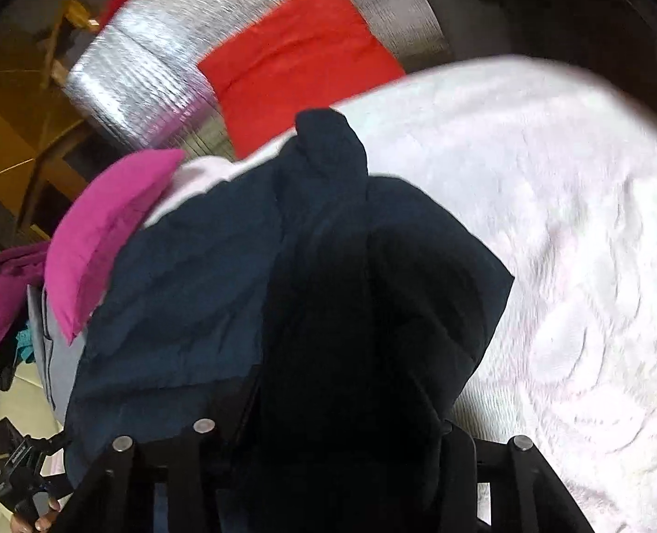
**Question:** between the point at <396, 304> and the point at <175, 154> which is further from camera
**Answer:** The point at <175, 154> is farther.

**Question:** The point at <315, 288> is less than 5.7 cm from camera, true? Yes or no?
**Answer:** No.

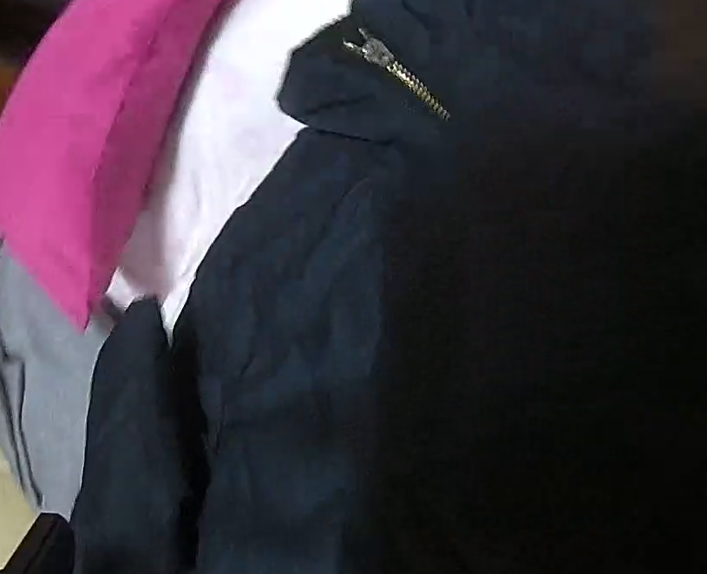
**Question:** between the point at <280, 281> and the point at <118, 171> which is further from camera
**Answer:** The point at <118, 171> is farther.

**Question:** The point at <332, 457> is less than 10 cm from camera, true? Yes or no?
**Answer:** No.

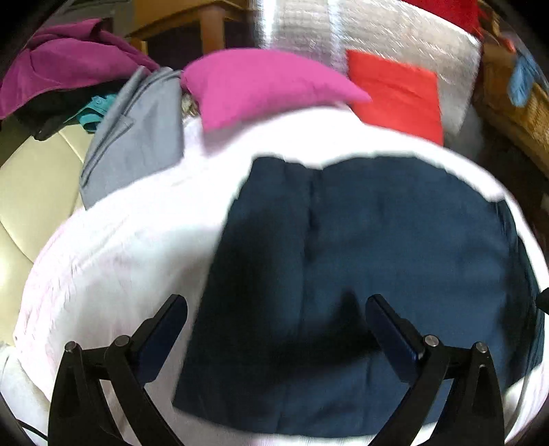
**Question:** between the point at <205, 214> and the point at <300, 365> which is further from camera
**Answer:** The point at <205, 214> is farther.

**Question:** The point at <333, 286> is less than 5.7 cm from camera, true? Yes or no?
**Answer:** No.

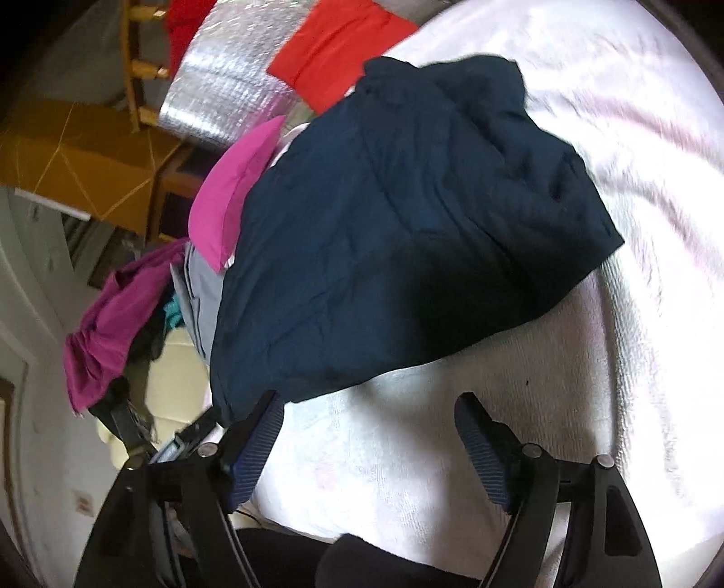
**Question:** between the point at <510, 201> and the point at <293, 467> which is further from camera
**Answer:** The point at <293, 467> is farther.

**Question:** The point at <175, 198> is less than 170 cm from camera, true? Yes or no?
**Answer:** Yes.

